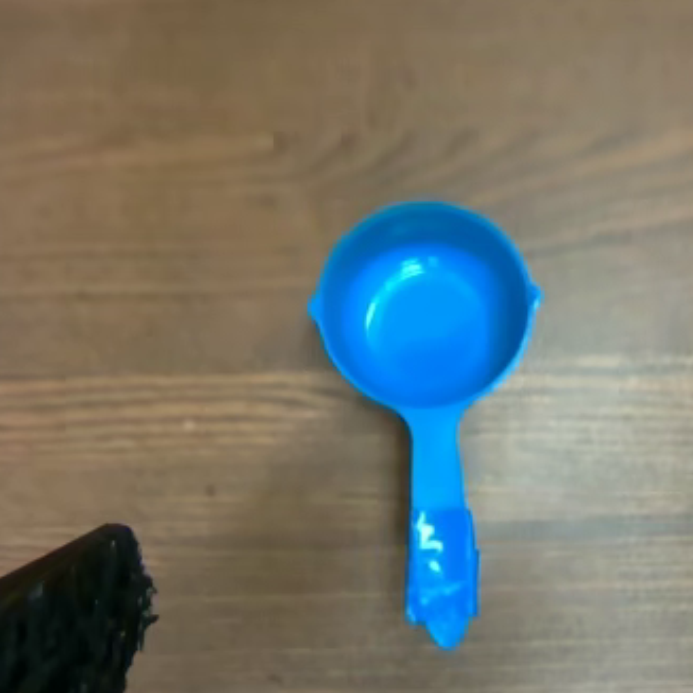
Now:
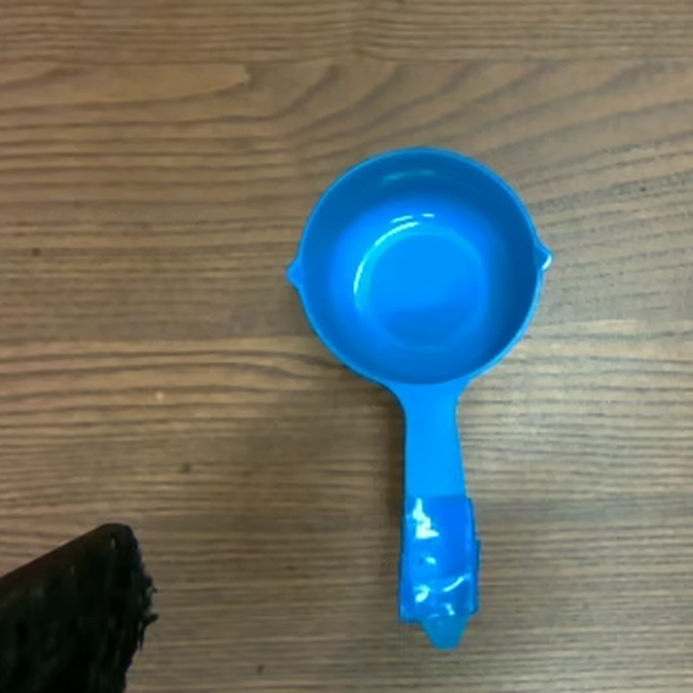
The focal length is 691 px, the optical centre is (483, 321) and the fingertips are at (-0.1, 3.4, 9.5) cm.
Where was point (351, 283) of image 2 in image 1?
[364, 319]
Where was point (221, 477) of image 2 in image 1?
[242, 499]
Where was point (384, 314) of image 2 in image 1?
[393, 347]
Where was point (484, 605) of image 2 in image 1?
[484, 617]
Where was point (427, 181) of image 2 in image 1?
[430, 229]
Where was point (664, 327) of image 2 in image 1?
[646, 361]
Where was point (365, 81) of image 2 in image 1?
[377, 147]
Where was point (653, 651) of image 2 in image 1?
[643, 663]
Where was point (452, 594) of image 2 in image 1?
[455, 598]
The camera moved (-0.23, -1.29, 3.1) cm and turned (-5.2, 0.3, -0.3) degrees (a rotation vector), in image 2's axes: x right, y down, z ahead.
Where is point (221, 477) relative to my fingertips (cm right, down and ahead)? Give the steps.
In image 1: (242, 499)
Lens distortion: small
Without the rotation = (242, 499) rotated by (5.2, -0.3, 0.3) degrees = (242, 432)
Parallax in y = 432 - 477 = -45 px
Pixels from centre = 432 - 321 = 111 px
Depth = (focal length × move down - pixels from centre × move ahead) / parallax = (691 × (-1.29) - 111 × 3.1) / (-45) = (-891.39 - 344.1) / (-45) = -1235.49 / (-45) = 27.5 cm
Right of the camera = (x - centre x) × depth / focal length = (221 - 483) × 27.5 / 691 = -10.4 cm
Down from the camera = (y - centre y) × depth / focal length = (477 - 321) × 27.5 / 691 = 6.2 cm
Offset = (right, down, depth) - fingertips = (-10.4, 6.2, 27.5) - (-0.1, 3.4, 9.5) = (-10.3, 2.8, 18.0) cm
Between the fingers? no
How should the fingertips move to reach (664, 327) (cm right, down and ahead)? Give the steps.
In image 1: (646, 361)
Lens distortion: small
Without the rotation = (646, 361) rotated by (5.2, -0.3, 0.3) degrees = (642, 299)
Parallax in y = 299 - 327 = -28 px
Pixels from centre = 299 - 321 = -22 px
Depth = (focal length × move down - pixels from centre × move ahead) / parallax = (691 × (-1.29) - (-22) × 3.1) / (-28) = (-891.39 - (-68.2)) / (-28) = -823.19 / (-28) = 29.4 cm
Right of the camera = (x - centre x) × depth / focal length = (664 - 483) × 29.4 / 691 = 7.7 cm
Down from the camera = (y - centre y) × depth / focal length = (327 - 321) × 29.4 / 691 = 0.3 cm
Offset = (right, down, depth) - fingertips = (7.7, 0.3, 29.4) - (-0.1, 3.4, 9.5) = (7.8, -3.1, 19.9) cm
Between the fingers? no
